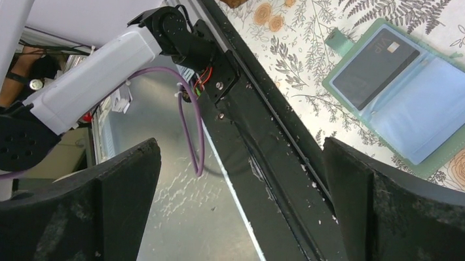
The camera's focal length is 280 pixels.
Operator: A stop to keep the dark grey credit card seen at x=386, y=56 from being shoved away by the gripper should go on which side of the dark grey credit card seen at x=386, y=56, left or right, in the camera's view? Format: JSON
Robot: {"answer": "right"}
Operator: Would the card holder seen at x=441, y=97 appear on the right or left if this photo were shown unmirrored? Format: JSON
Robot: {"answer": "right"}
